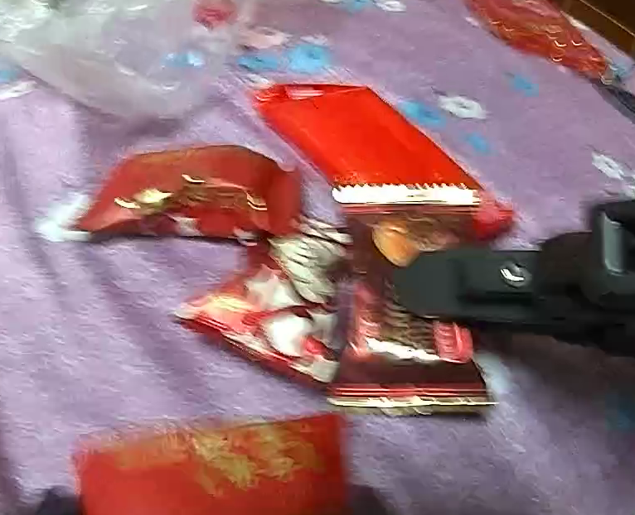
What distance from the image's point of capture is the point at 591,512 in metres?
0.128

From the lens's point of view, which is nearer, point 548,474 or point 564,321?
point 564,321

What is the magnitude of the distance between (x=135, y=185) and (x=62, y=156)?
5.2 centimetres

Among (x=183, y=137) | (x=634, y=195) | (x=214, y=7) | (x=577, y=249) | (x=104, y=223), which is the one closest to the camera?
(x=577, y=249)

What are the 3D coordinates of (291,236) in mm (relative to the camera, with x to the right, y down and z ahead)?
(-8, -7, 158)

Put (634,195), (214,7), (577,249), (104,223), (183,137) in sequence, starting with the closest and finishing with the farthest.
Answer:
(577,249)
(104,223)
(183,137)
(214,7)
(634,195)

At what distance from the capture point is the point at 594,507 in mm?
129

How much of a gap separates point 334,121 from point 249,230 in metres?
0.078

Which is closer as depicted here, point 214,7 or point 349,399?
point 349,399

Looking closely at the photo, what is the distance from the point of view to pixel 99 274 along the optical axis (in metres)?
0.155

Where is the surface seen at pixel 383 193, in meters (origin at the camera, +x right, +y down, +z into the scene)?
(0.023, -0.022, 0.173)

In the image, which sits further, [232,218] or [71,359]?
[232,218]

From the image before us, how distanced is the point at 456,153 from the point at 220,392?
0.167m

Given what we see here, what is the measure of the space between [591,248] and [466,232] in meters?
0.082

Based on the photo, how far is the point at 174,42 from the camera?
0.732ft

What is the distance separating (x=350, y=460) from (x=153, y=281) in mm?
82

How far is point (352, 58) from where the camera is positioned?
290mm

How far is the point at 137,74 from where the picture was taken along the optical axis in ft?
0.664

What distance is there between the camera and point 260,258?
15.1 cm

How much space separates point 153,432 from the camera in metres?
0.122

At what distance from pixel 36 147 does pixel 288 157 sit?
0.108 meters

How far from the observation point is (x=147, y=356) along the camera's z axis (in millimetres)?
137

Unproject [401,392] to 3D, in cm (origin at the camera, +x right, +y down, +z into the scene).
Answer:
(2.3, 3.5, 13.4)
